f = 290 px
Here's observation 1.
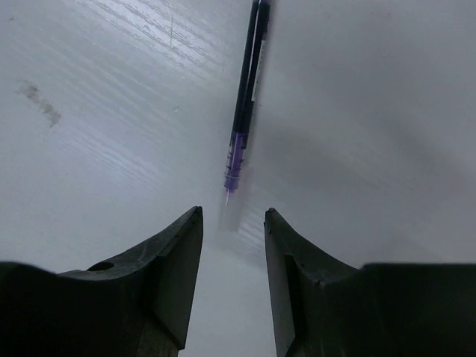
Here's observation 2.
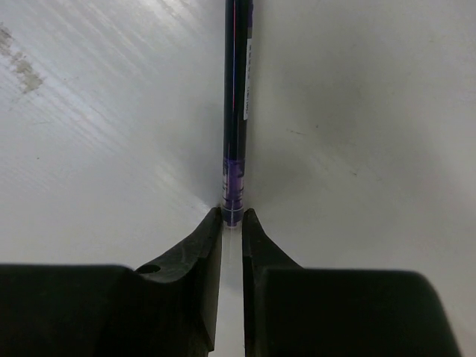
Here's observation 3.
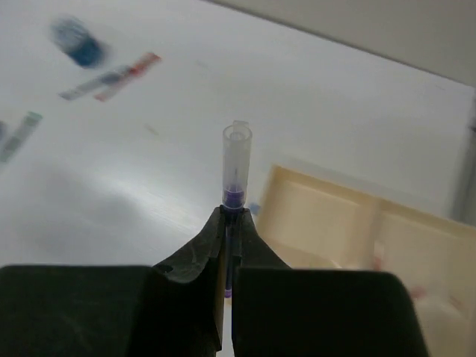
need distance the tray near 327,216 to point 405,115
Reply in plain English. The distance is about 24.3 cm.
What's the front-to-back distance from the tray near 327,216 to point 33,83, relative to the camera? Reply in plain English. The gap is 9.5 cm.
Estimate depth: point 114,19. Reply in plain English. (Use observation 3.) About 61.8 cm from the camera.
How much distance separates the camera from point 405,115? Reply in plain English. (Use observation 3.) Its depth is about 53.5 cm.
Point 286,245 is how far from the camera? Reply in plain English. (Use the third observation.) It's roughly 49.5 cm from the lens.
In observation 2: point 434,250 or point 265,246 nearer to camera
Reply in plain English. Pretty sure it's point 265,246.
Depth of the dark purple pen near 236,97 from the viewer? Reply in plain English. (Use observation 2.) Approximately 11.7 cm.
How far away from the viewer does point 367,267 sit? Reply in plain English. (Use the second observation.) Roughly 17.3 cm from the viewpoint.
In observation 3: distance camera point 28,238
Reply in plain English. It's 52.7 cm away.
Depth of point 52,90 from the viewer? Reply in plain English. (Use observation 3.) Roughly 58.9 cm from the viewpoint.
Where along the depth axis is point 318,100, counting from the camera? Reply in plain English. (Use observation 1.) It's about 15.7 cm away.
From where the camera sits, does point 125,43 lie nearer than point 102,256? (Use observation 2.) Yes.
